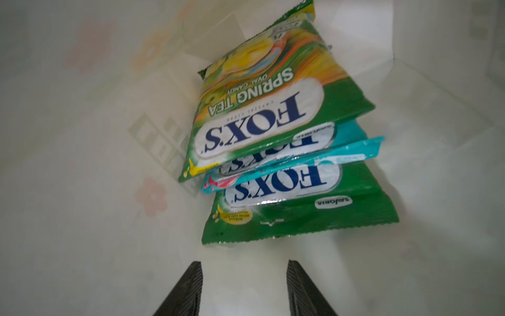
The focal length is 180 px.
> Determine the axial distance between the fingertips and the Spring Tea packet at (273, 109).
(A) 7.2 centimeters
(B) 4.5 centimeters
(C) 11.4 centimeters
A
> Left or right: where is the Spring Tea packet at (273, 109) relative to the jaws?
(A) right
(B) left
A
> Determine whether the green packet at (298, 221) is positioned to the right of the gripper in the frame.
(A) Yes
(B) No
A
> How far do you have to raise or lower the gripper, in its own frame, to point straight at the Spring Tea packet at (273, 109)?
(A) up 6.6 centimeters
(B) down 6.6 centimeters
A
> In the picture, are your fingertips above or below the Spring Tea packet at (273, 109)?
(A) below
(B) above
A
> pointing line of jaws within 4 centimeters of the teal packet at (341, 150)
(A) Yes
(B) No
B
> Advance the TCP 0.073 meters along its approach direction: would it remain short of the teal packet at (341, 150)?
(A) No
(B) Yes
A
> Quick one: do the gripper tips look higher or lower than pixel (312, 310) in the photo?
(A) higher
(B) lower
A
